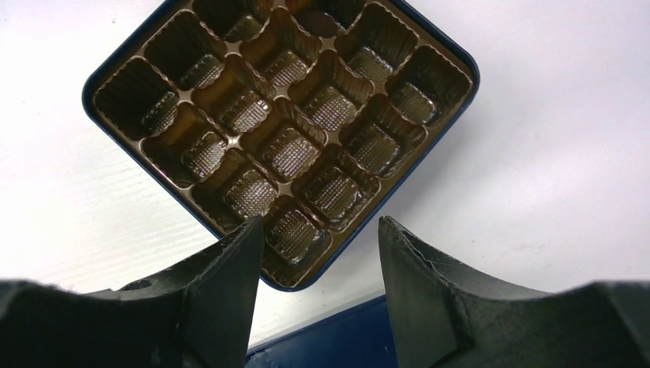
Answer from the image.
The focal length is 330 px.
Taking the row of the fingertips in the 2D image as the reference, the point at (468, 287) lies below it.
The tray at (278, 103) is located 3.7 inches from the end effector's fingertips.
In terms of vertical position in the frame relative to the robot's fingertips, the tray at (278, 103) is further up.
